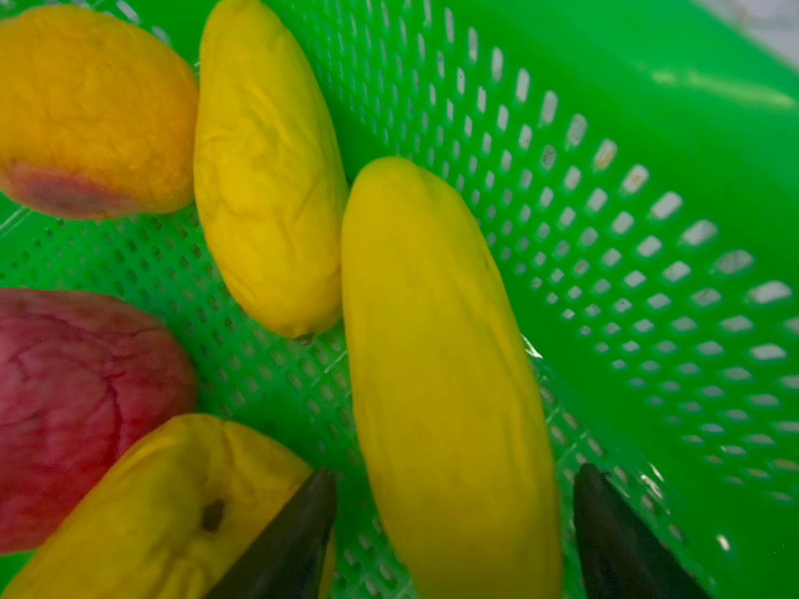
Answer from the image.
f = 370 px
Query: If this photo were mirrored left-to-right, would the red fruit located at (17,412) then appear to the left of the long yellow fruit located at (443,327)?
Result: no
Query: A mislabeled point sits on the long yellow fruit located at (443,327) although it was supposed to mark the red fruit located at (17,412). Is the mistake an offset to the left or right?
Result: right
